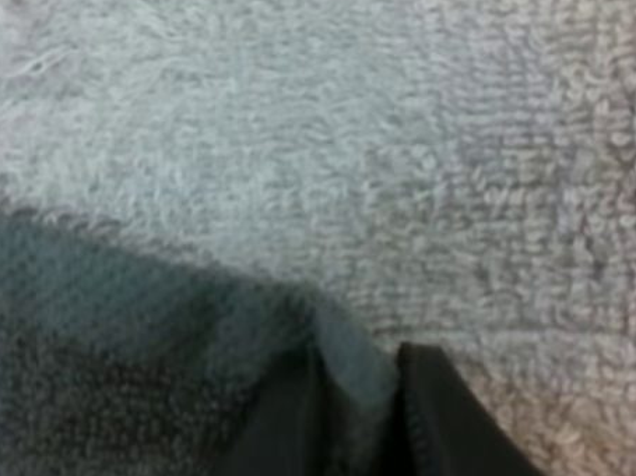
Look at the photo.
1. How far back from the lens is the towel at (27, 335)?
135 millimetres
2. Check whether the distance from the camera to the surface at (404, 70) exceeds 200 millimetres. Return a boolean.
False
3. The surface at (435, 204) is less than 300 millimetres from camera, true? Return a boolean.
True
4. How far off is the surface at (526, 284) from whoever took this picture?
110 millimetres
